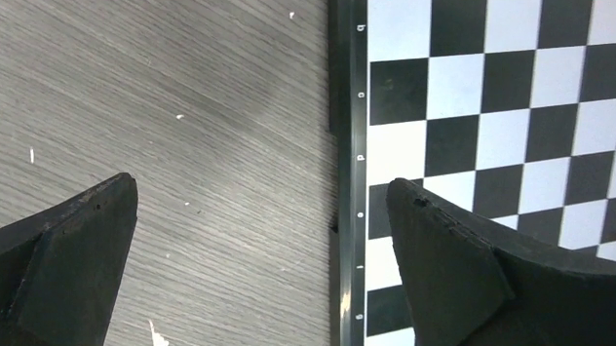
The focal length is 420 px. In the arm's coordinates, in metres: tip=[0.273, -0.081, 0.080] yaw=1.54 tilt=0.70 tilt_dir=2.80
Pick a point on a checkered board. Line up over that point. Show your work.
Checkered board: pixel (519, 31)
Spot straight below the gripper: (229, 144)
Offset right in the image ≈ 0.146 m
Offset up in the image ≈ 0.057 m
Image right, in the arm's axes = (cos(yaw), sin(yaw)) = (cos(1.54), sin(1.54)) = (0.031, 1.000)
Image up, in the arm's axes = (-sin(yaw), cos(yaw)) = (-1.000, 0.031)
Move = offset right * image right + offset up * image up = 0.146 * (0.031, 1.000) + 0.057 * (-1.000, 0.031) = (-0.052, 0.148) m
New position = tip + move = (0.273, -0.081) + (-0.052, 0.148) = (0.221, 0.067) m
Distance to move = sqrt((-0.052)^2 + 0.148^2) = 0.157 m
Lined up before moving (within 0.02 m)? 0.157 >= 0.02, so no
